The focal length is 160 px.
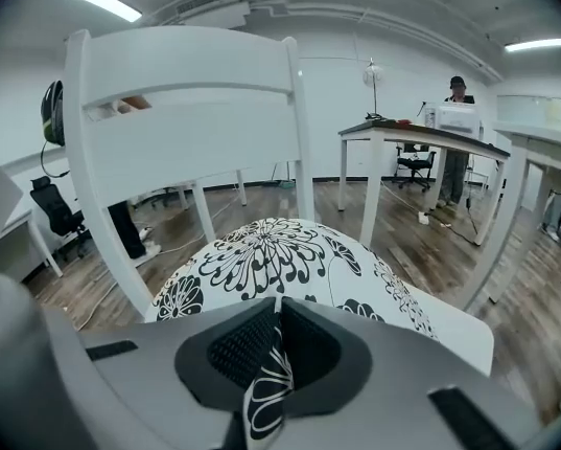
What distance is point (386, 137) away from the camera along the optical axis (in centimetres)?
58.5

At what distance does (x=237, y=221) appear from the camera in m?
1.546

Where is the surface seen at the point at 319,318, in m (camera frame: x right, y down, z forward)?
(0.024, 0.059, 0.089)

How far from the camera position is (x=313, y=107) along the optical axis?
2124 millimetres

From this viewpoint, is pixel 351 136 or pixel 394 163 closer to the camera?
pixel 351 136

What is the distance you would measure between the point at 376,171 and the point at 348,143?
2148 millimetres

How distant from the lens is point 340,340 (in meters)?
0.079

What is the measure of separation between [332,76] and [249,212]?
2524 mm

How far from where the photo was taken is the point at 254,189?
101.63 inches

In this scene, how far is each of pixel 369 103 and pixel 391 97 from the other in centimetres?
45.5

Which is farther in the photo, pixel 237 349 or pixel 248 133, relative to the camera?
pixel 248 133

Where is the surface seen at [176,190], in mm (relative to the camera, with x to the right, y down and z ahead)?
(-1977, -627, 2608)

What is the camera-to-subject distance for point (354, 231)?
117.6 centimetres

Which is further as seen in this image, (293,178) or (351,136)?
(293,178)

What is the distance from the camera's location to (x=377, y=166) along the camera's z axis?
655 mm

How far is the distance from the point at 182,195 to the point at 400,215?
2.617m

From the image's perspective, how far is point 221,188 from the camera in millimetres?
2856

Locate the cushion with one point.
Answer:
[281, 255]
